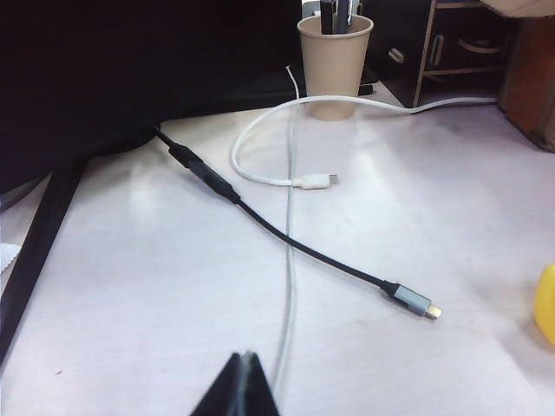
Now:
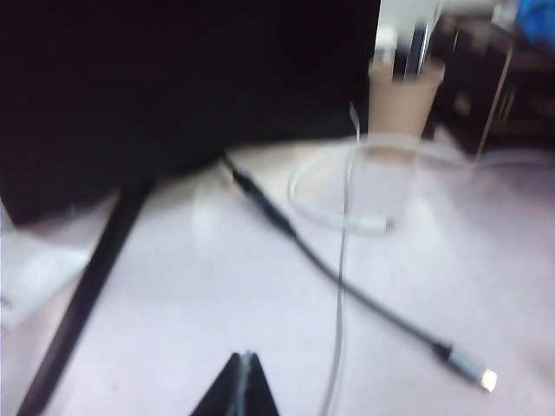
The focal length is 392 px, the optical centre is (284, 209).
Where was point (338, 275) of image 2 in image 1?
[286, 233]
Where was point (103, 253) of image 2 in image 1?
[35, 242]
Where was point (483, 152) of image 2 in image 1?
[420, 96]
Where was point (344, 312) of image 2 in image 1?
[293, 267]
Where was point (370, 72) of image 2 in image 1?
[300, 23]
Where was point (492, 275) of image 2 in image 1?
[433, 213]
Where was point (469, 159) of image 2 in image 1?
[407, 105]
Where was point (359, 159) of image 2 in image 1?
[301, 118]
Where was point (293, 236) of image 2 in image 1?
[238, 201]
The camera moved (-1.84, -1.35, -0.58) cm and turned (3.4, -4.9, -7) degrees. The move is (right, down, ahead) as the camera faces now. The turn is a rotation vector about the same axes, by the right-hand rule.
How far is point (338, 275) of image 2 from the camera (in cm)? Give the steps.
In image 1: (286, 233)
Lens distortion: small
Without the rotation = (286, 233) rotated by (-3.4, 4.9, 7) degrees = (315, 259)
Shift in x = 315 - 338 = -23 px
Pixels from centre = 315 - 284 = 31 px
Depth = (focal length × move right - pixels from centre × move ahead) / shift = (392 × (-1.84) - 31 × (-0.58)) / (-23) = (-721.28 - (-17.98)) / (-23) = -703.3 / (-23) = 30.6 cm
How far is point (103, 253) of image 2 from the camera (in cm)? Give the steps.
In image 1: (35, 242)
Lens distortion: small
Without the rotation = (35, 242) rotated by (-3.4, 4.9, 7) degrees = (75, 236)
Shift in x = 75 - 103 = -28 px
Pixels from centre = 75 - 284 = -209 px
Depth = (focal length × move right - pixels from centre × move ahead) / shift = (392 × (-1.84) - (-209) × (-0.58)) / (-28) = (-721.28 - 121.22) / (-28) = -842.5 / (-28) = 30.1 cm
